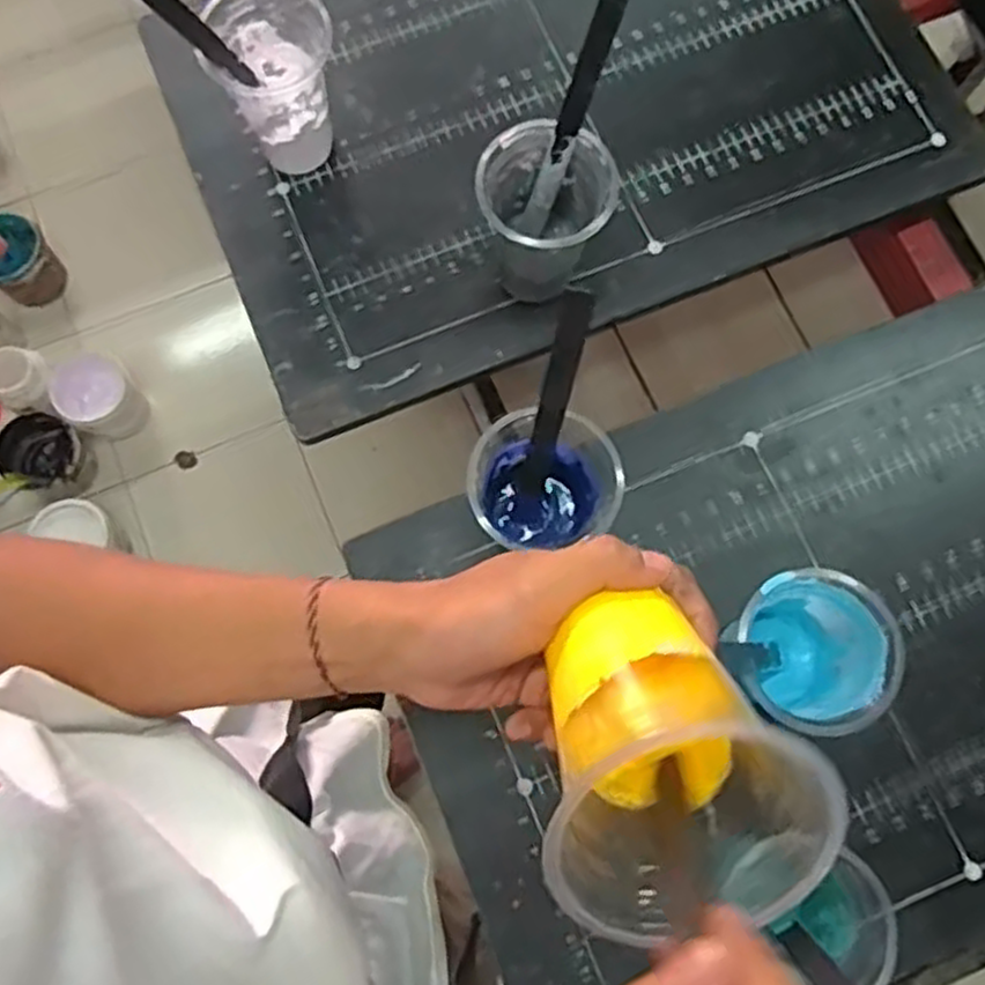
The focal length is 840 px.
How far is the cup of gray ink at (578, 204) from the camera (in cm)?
59.1
